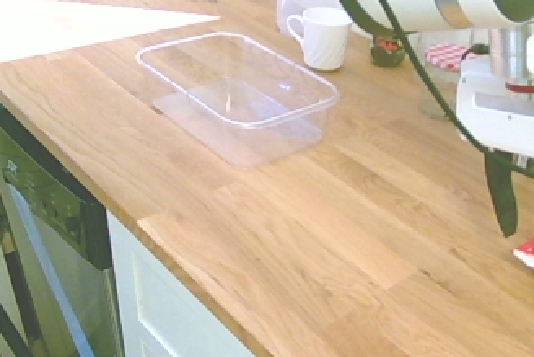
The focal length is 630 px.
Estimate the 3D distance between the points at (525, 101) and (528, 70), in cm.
5.1
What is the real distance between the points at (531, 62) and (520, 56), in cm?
1.2
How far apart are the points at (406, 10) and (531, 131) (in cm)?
17.1
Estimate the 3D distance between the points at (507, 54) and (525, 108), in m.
0.062
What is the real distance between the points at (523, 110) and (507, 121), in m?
0.022
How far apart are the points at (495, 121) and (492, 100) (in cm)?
2.0
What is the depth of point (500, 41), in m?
0.530
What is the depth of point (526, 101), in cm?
56.4
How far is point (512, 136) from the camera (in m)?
0.589
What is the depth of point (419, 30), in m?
0.504
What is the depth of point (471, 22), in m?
0.459
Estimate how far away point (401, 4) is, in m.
0.477
